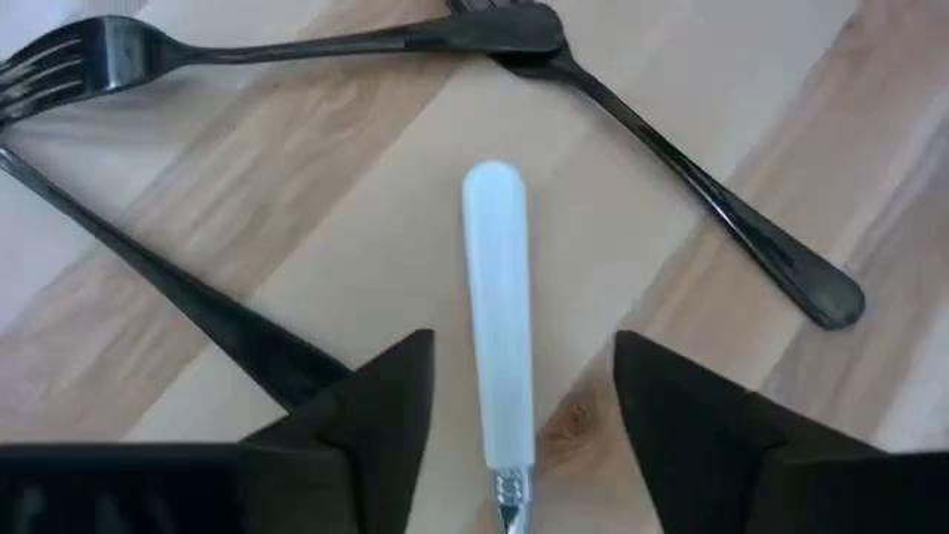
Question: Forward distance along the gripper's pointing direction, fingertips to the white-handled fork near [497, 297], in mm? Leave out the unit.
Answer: 27

